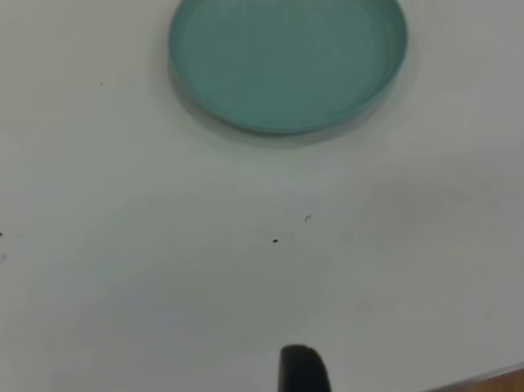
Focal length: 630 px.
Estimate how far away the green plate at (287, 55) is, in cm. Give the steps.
Physical size ≈ 18.8 cm
Edges: (170, 63), (401, 63)
Size in pixels = 401 - 170 = 231 px
Distance from the camera = focal length · physical size / size in pixels = 630 · 18.8 / 231 = 51.3 cm
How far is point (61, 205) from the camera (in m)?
0.497
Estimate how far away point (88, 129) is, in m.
0.529
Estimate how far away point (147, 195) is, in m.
0.496
